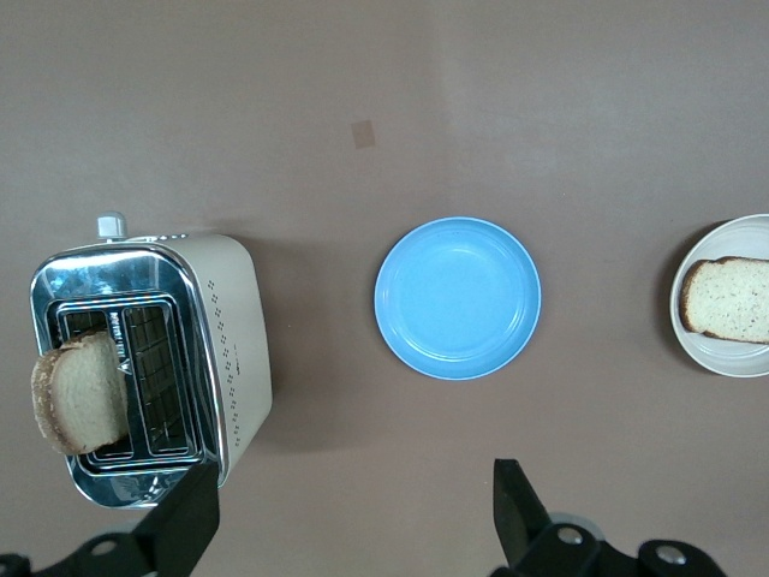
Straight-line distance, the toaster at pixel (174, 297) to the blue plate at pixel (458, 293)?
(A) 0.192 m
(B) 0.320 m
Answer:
B
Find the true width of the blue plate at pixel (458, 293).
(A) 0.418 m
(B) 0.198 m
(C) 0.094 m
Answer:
B
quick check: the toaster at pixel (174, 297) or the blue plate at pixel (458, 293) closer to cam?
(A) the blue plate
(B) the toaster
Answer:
B
